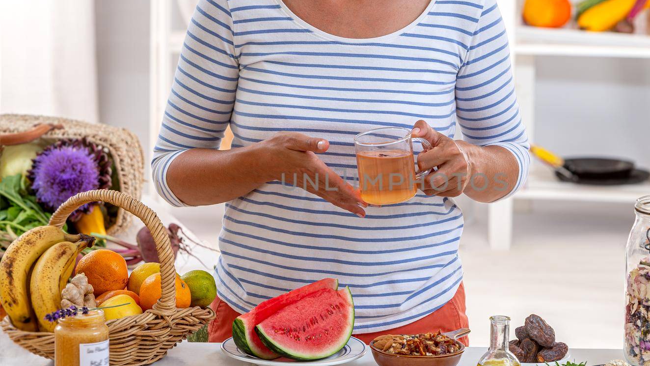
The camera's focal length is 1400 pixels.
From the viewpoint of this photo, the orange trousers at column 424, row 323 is 90 inches away.
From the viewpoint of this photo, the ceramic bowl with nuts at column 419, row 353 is 80 inches away.
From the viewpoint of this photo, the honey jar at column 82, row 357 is 75 inches away.
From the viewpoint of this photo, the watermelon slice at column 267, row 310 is 83 inches away.
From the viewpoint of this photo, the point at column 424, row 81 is 89 inches away.
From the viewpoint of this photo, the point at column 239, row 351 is 82 inches away.
